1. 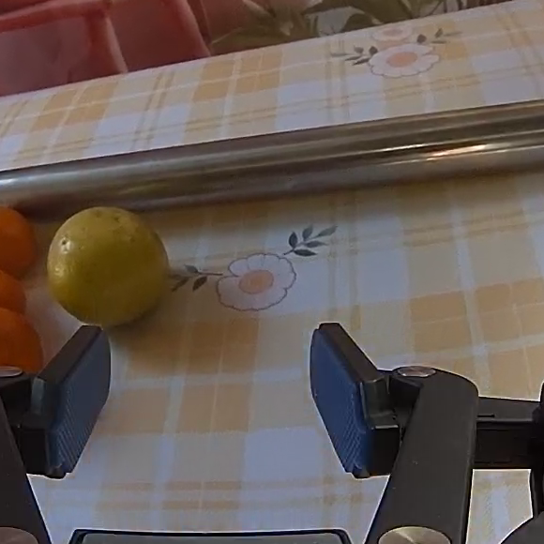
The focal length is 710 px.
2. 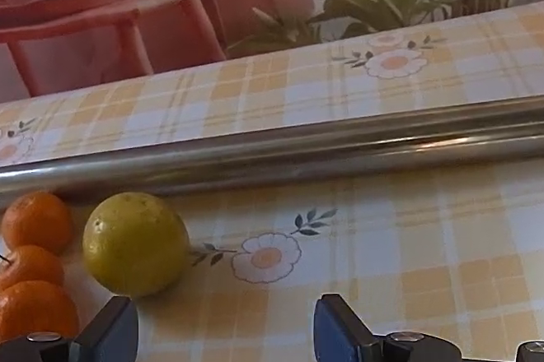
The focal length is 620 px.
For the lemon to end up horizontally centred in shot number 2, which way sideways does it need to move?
Right

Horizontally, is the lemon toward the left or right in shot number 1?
Left

